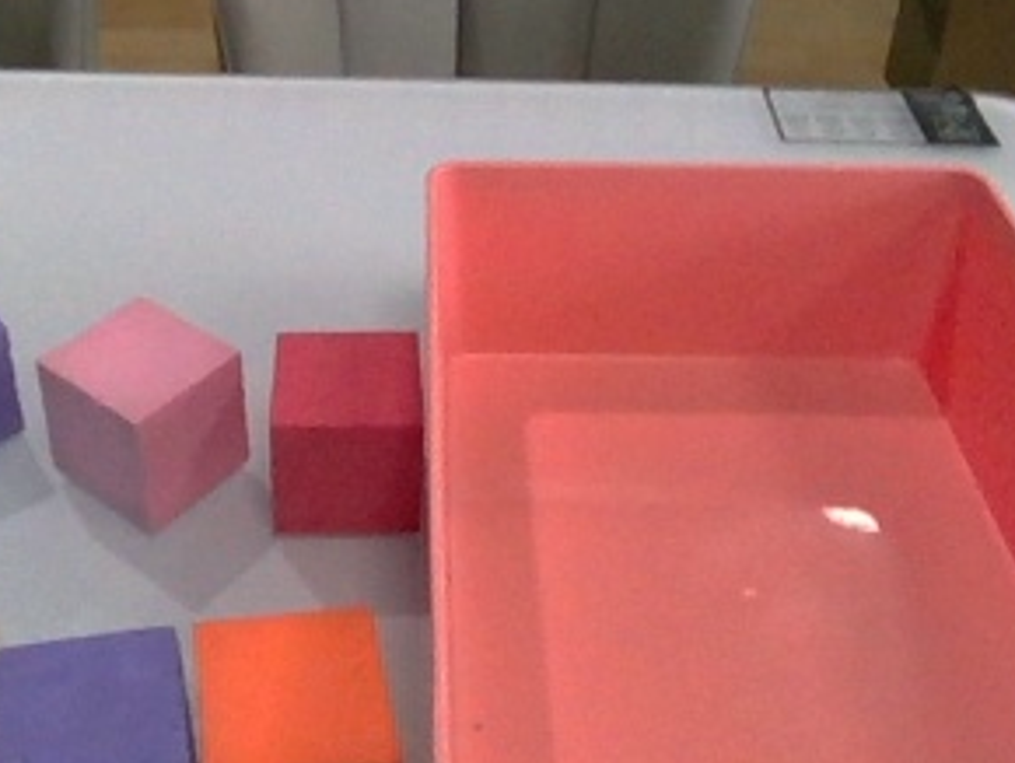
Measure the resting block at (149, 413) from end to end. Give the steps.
Actual size ≈ 8.4 cm
Edge pixels: (87, 332), (209, 490)
Size in pixels = √((209 - 87)² + (490 - 332)²) = 200 px
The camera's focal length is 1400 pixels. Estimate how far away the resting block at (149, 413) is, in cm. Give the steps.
Depth = focal length × actual size / size in pixels = 1400 × 8.4 / 200 = 58.8 cm
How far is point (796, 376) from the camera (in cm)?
65.6
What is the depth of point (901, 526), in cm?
57.5
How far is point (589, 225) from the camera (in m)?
0.631
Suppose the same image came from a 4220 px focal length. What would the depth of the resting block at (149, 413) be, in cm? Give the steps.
Depth = focal length × actual size / size in pixels = 4220 × 8.4 / 200 = 177.2 cm
